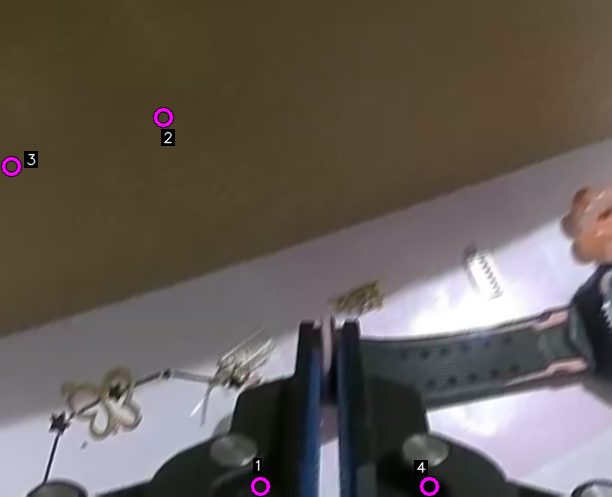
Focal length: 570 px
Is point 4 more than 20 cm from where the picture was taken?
No
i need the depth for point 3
Approx. 9.0 cm
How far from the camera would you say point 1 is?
Approx. 7.6 cm
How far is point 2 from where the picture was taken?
Approx. 9.7 cm
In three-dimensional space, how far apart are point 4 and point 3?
Approx. 8.4 cm
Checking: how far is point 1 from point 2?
Approx. 6.3 cm
